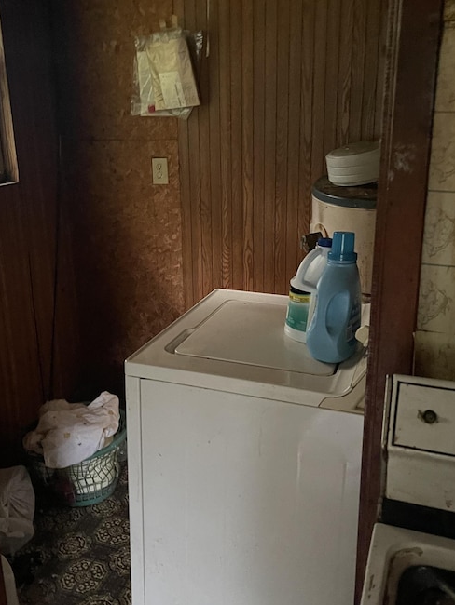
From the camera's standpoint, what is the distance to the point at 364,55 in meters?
1.89

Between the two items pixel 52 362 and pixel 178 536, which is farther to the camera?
pixel 52 362

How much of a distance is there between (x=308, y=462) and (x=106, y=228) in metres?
1.61

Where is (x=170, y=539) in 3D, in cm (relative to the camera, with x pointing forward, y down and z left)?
(136, 56, 14)

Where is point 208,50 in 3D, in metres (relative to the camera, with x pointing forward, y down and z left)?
(2.06, -0.94, 0.07)

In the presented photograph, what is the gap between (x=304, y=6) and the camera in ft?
6.26

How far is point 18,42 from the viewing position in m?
2.08

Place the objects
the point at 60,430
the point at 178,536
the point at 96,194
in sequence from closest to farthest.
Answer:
the point at 178,536 → the point at 60,430 → the point at 96,194

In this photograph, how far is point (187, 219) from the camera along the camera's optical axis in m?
2.30

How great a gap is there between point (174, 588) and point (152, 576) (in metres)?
0.06

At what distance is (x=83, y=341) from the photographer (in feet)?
8.76

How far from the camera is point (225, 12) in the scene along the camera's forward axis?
6.57 feet

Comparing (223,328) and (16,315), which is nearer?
(223,328)

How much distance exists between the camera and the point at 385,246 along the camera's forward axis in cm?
81

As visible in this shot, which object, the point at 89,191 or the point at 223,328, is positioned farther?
the point at 89,191

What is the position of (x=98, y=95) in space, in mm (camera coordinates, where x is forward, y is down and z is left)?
(2288, -860, 535)

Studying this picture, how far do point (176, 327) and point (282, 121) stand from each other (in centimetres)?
97

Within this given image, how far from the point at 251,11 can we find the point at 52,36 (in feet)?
2.86

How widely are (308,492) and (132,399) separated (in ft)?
1.42

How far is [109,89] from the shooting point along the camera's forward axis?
227 centimetres

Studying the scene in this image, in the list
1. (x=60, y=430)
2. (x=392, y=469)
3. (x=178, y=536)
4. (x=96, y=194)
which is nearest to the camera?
(x=392, y=469)

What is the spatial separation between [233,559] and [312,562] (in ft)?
0.62

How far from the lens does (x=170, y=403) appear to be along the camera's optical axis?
1261 millimetres
